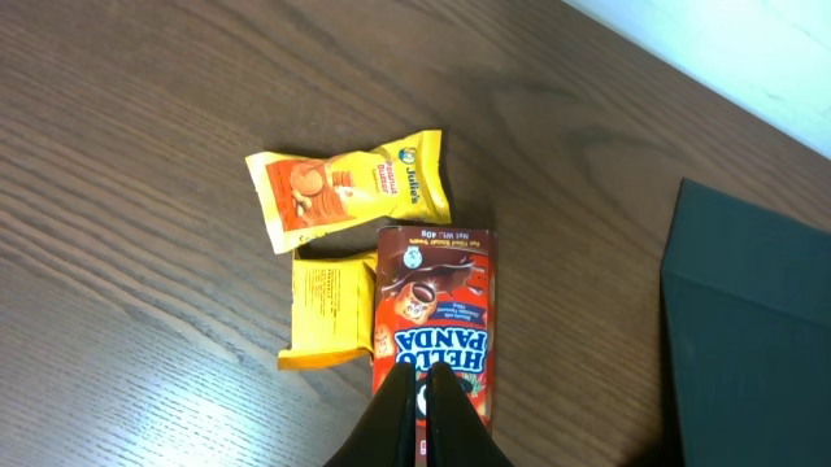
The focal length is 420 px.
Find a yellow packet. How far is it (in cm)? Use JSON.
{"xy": [325, 195], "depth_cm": 26.8}
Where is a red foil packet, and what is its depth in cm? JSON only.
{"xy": [436, 261], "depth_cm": 26.2}
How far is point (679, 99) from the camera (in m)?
0.346
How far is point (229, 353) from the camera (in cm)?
27.8
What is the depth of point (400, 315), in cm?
25.7
